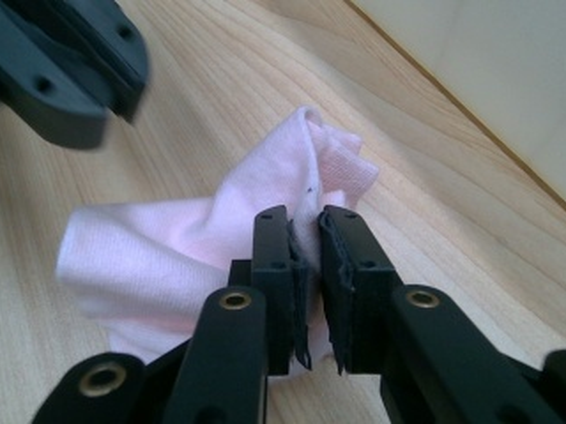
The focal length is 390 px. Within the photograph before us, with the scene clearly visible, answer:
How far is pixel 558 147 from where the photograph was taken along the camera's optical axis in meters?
0.14

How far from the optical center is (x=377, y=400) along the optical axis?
0.361 feet

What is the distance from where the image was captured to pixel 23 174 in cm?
15.0

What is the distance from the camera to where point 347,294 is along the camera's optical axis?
68mm

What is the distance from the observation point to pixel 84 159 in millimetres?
154

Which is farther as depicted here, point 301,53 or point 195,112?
point 301,53

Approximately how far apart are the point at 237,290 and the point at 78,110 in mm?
46

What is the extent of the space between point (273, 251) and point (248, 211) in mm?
30

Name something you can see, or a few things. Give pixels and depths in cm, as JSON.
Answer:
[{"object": "cloth", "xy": [152, 257], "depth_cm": 9.0}]

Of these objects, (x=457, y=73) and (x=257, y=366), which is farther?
(x=457, y=73)

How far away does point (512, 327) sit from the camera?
123 millimetres

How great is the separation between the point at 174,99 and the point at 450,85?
0.12m

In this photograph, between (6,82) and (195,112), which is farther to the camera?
(195,112)

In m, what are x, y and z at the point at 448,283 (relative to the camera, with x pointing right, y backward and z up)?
(0.055, -0.130, -0.024)

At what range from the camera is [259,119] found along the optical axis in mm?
168

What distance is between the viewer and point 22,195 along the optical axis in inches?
5.67

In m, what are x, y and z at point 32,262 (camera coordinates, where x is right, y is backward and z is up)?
(-0.086, -0.129, -0.017)

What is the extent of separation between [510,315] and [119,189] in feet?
0.47
